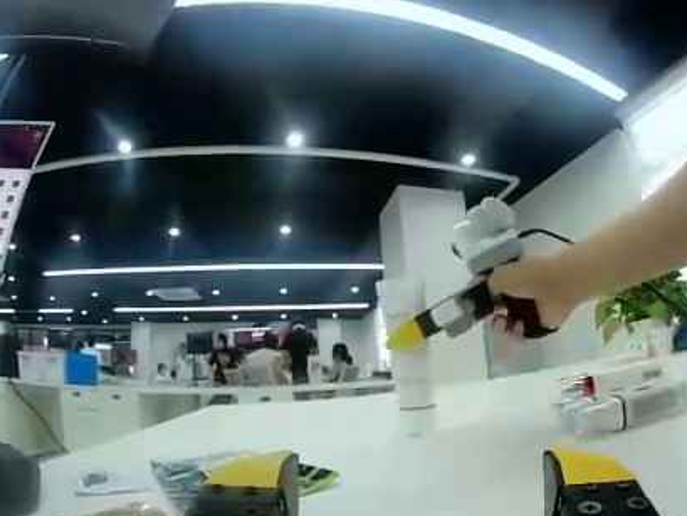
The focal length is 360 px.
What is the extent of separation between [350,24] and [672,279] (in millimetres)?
2156

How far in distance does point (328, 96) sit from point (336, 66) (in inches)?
11.56

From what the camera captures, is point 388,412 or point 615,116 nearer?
point 388,412

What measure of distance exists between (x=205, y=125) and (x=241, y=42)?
2.839ft

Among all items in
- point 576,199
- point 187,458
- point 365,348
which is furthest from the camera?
point 365,348

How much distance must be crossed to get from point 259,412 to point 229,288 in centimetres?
510.5

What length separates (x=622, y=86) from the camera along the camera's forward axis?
1.814 metres

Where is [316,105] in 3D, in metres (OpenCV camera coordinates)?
(-0.245, -1.167, 2.555)

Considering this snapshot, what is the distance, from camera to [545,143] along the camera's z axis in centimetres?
278.5

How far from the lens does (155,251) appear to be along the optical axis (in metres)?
4.515

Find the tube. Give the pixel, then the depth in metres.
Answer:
(410, 357), 0.362 metres

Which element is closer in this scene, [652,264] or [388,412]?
[652,264]

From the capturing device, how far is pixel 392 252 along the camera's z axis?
3.465m

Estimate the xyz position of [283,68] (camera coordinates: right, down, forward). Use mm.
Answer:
(-472, -1310, 2204)

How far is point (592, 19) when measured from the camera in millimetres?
1489

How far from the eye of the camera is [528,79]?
7.061ft

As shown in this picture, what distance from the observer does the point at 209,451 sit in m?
0.306

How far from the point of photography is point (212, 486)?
0.277 ft
